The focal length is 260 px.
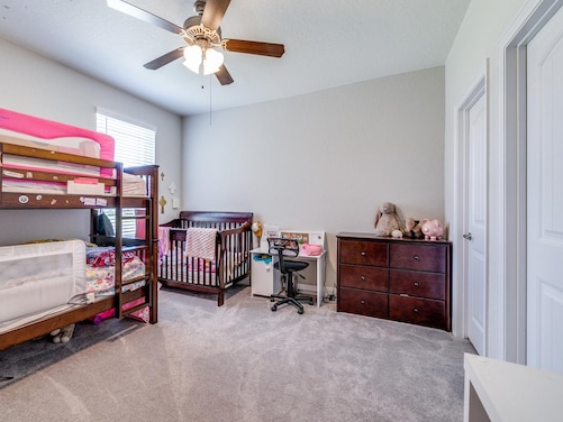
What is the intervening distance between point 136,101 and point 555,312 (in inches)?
172

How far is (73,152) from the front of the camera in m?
2.00

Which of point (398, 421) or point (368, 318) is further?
point (368, 318)

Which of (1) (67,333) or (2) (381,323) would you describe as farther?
(2) (381,323)

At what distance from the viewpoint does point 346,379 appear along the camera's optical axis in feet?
5.87

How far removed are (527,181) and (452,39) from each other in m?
1.79

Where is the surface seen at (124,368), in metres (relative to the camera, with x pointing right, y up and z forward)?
(-1.11, -1.11, 1.79)

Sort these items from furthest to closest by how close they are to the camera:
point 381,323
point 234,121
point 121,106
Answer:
point 234,121
point 121,106
point 381,323

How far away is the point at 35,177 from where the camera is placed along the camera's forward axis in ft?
5.22

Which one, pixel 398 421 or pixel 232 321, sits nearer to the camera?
pixel 398 421

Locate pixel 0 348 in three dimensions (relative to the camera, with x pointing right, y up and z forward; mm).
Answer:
(-1711, -835, 1493)

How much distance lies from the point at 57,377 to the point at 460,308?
3.16m

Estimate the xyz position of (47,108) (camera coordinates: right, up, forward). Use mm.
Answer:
(-2368, 1039, 2485)

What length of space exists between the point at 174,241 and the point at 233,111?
6.96 ft

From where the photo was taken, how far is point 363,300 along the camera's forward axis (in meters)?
2.82

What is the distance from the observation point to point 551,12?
121 cm

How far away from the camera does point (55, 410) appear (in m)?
1.41

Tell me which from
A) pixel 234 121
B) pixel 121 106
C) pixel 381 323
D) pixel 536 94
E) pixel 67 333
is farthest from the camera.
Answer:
pixel 234 121

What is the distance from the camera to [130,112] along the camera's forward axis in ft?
11.1

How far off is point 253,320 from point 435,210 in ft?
7.53

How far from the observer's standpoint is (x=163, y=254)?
328 cm

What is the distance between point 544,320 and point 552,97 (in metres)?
1.00

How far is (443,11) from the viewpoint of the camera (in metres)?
2.09
